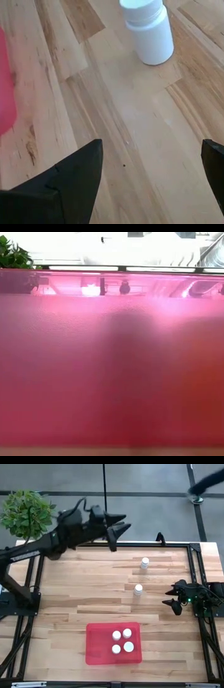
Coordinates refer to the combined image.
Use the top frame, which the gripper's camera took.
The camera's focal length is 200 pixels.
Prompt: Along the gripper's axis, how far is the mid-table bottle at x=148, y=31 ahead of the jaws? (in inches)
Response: Approximately 3.7 in.

